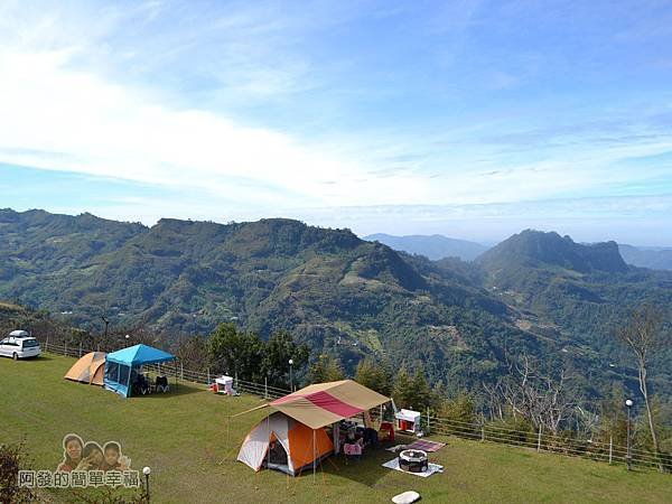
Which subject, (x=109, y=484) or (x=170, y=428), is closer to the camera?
(x=109, y=484)

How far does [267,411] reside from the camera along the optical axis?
20297 millimetres

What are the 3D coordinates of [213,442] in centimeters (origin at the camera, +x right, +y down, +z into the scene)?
(-402, 625, 1617)

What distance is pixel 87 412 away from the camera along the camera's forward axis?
18.8 metres

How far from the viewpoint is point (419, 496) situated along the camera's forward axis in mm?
12289

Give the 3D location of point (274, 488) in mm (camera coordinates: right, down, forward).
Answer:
(-1590, 6171, 12867)

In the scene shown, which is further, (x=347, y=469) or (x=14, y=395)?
(x=14, y=395)

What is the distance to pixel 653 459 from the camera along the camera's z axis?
1666cm

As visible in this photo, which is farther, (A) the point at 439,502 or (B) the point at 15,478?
(A) the point at 439,502

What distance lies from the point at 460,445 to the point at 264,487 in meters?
7.07

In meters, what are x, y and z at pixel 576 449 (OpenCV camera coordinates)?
(8.26, 6.80, 16.98)

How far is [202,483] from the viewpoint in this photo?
1311cm

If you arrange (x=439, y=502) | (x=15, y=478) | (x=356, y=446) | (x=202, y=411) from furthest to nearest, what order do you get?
(x=202, y=411)
(x=356, y=446)
(x=439, y=502)
(x=15, y=478)

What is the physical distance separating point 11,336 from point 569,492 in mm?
30097

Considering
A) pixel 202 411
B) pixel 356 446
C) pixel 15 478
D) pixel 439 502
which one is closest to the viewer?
pixel 15 478

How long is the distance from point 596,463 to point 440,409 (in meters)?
17.7

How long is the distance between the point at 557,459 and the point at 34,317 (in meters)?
82.4

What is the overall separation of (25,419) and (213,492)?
9460 mm

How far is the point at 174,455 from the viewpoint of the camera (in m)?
15.0

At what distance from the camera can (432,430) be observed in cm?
1823

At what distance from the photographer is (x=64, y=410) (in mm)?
18906

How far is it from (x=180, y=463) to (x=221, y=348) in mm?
21975

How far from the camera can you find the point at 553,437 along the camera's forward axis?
17.7 metres
